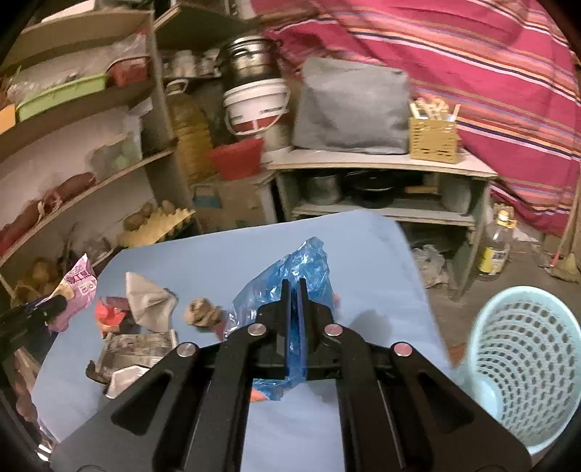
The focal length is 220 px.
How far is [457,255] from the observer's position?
751mm

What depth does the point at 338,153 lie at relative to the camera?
768mm

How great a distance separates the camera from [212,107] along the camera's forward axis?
96.8cm

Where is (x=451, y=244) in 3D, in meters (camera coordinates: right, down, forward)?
(0.714, 0.060, 0.806)

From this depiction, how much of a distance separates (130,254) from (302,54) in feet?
3.631

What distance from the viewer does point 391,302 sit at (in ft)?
0.867

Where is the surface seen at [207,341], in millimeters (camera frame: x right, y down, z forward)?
(-111, 148, 261)

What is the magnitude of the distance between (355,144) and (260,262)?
22.17 inches

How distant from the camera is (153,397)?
0.143ft

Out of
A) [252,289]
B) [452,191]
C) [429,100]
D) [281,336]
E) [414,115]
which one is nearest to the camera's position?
[281,336]

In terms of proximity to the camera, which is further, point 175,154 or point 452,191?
point 175,154

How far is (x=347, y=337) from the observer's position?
0.235 ft

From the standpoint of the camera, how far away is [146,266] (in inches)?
17.49

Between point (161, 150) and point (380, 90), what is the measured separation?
0.816 meters

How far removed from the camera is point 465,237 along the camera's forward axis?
2.206 ft

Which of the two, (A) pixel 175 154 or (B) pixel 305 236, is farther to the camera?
(A) pixel 175 154

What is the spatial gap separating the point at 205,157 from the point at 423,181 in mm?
938
